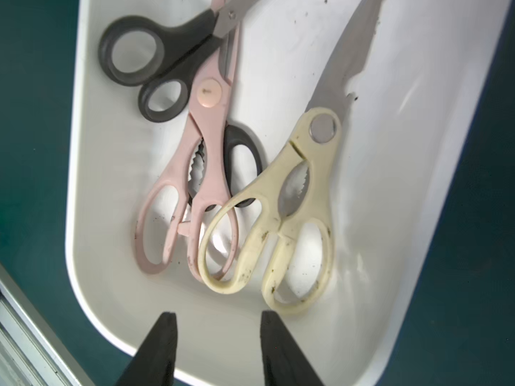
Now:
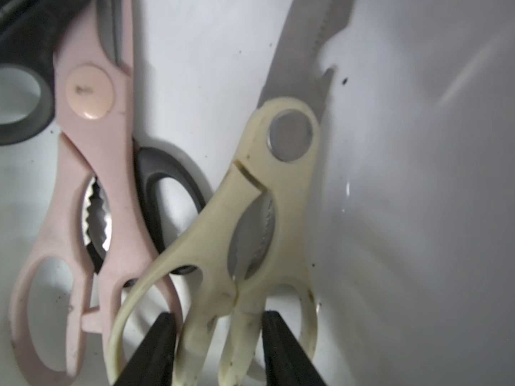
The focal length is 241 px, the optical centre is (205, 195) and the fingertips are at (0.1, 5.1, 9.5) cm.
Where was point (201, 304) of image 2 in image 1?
[260, 222]
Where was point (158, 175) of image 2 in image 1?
[236, 142]
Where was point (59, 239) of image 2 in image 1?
[176, 173]
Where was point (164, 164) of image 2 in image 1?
[241, 135]
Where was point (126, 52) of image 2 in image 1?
[230, 73]
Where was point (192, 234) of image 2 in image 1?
[260, 178]
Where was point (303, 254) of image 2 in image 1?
[326, 203]
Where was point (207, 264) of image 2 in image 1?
[266, 197]
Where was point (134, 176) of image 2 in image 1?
[223, 141]
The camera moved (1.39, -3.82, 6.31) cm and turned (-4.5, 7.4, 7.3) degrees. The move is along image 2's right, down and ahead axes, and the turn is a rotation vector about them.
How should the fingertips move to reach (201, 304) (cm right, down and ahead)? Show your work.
Same point in image 1: (260, 222)
Lens distortion: small
Corrected for the turn = (260, 222) rotated by (4.5, -7.4, -7.3) degrees = (230, 198)
Disparity in y = 198 - 304 = -106 px
Pixels from centre = 198 - 195 = 3 px
Depth = (focal length × move down - pixels from centre × move ahead) / disparity = (241 × (-3.82) - 3 × 6.31) / (-106) = (-920.62 - 18.93) / (-106) = -939.55 / (-106) = 8.9 cm
Right of the camera ≈ -0.1 cm
Down from the camera ≈ 3.7 cm
Offset = (right, down, depth) - fingertips = (-0.1, 3.7, 8.9) - (0.1, 5.1, 9.5) = (-0.2, -1.4, -0.6) cm
Is that point where the fingertips would close? maybe
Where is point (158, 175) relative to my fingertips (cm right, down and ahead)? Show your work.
Same point in image 1: (236, 142)
Lens distortion: small
Corrected for the turn = (236, 142) rotated by (4.5, -7.4, -7.3) degrees = (197, 121)
Disparity in y = 121 - 175 = -54 px
Pixels from centre = 121 - 195 = -74 px
Depth = (focal length × move down - pixels from centre × move ahead) / disparity = (241 × (-3.82) - (-74) × 6.31) / (-54) = (-920.62 - (-466.94)) / (-54) = -453.68 / (-54) = 8.4 cm
Right of the camera = (x - centre x) × depth / focal length = (158 - 205) × 8.4 / 241 = -1.6 cm
Down from the camera = (y - centre y) × depth / focal length = (175 - 195) × 8.4 / 241 = -0.7 cm
Offset = (right, down, depth) - fingertips = (-1.6, -0.7, 8.4) - (0.1, 5.1, 9.5) = (-1.7, -5.8, -1.1) cm
Is that point where the fingertips would close? no
